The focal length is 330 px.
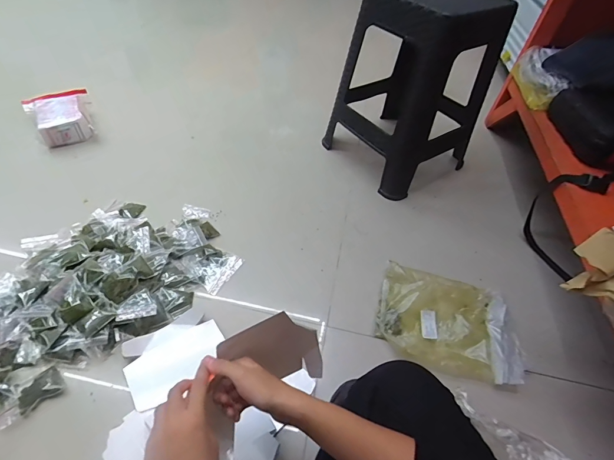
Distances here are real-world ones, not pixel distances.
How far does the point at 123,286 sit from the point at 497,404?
761mm

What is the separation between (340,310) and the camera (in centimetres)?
74.8

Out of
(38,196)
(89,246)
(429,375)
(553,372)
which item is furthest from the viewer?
(38,196)

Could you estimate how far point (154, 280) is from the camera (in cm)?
71.5

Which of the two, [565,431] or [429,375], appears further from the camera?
[565,431]

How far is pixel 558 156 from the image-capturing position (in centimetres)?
86.4

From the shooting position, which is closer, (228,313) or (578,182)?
(228,313)

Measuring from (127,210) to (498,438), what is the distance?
95.5cm

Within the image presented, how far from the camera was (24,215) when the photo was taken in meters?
0.917

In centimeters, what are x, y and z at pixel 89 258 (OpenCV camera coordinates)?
(-46.7, 6.1, 71.5)

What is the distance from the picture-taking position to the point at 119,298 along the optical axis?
673mm

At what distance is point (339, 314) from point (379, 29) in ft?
2.318

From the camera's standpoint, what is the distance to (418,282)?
2.419ft

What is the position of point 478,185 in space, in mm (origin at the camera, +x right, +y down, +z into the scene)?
(539, -140, 1048)

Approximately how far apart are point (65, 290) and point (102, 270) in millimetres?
72

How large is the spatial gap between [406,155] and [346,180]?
21.8cm

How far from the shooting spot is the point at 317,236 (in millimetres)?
878

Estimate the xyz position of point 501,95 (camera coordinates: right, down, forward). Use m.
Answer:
(0.748, -0.517, 1.281)

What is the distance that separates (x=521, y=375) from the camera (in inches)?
25.81

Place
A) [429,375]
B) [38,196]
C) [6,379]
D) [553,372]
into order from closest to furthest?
[429,375] → [6,379] → [553,372] → [38,196]

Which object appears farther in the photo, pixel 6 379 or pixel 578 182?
pixel 578 182

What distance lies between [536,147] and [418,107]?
0.405 m

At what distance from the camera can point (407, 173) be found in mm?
989
